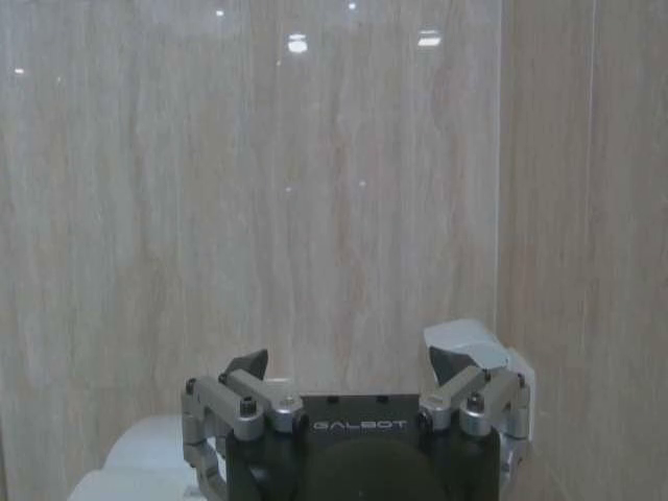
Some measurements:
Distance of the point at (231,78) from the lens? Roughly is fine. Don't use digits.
twenty-five inches
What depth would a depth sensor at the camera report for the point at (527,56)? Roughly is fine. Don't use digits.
twenty inches
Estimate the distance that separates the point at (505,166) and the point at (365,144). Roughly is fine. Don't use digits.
ten inches
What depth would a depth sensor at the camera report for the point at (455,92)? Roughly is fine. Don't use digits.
twenty-four inches
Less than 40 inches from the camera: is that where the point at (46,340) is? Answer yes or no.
yes
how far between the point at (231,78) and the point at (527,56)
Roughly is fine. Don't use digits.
twenty inches
